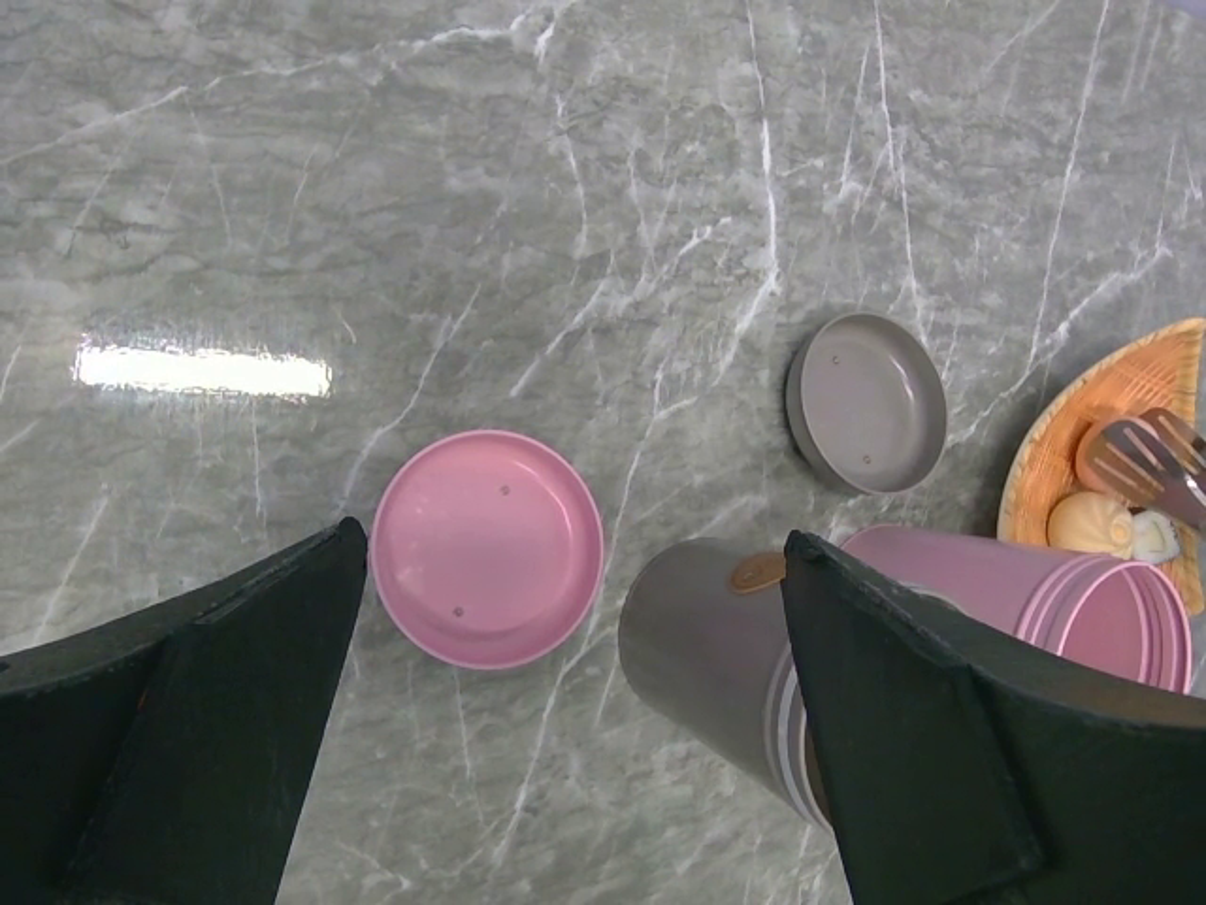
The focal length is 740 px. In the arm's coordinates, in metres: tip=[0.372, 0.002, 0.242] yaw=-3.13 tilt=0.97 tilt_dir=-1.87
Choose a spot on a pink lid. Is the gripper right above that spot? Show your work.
Pink lid: at (487, 528)
Where the gripper would land: (403, 500)
Error right in the image ≈ 0.041 m
Error up in the image ≈ -0.013 m
Image right, in the arm's axes = (cos(yaw), sin(yaw)) = (cos(-3.13), sin(-3.13)) = (-1.000, -0.012)
Image up, in the arm's axes = (-sin(yaw), cos(yaw)) = (0.012, -1.000)
Move = error right * image right + error up * image up = 0.041 * (-1.000, -0.012) + (-0.013) * (0.012, -1.000) = (-0.041, 0.013) m
New position = tip + move = (0.372, 0.002) + (-0.041, 0.013) = (0.331, 0.015) m
Distance to move = sqrt((-0.041)^2 + 0.013^2) = 0.043 m
Lined up (within 0.02 m)? 0.043 >= 0.02, so no
